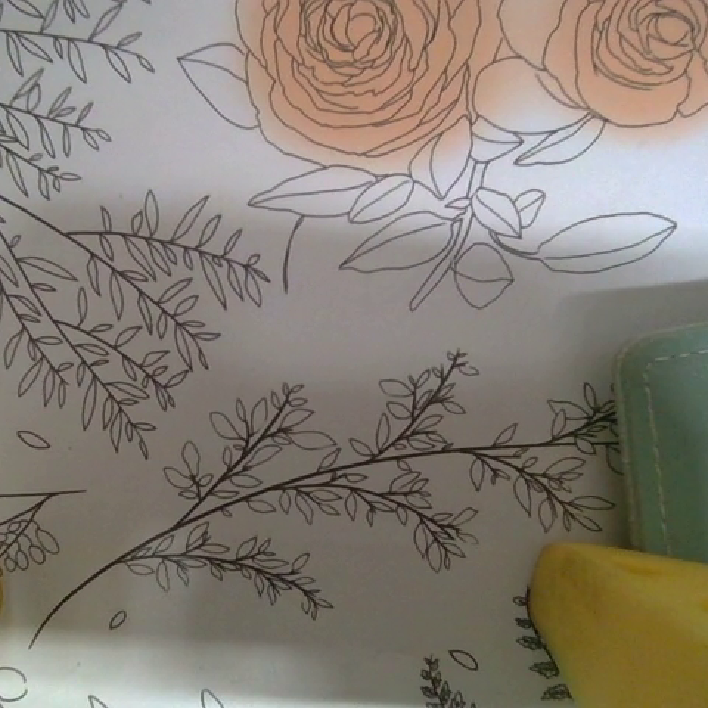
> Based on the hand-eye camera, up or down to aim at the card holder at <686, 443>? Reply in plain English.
In this camera frame, the fingers aim at the card holder at <686, 443> once they move up.
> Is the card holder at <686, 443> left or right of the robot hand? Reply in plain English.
To reach the card holder at <686, 443>, the hand has to go right.
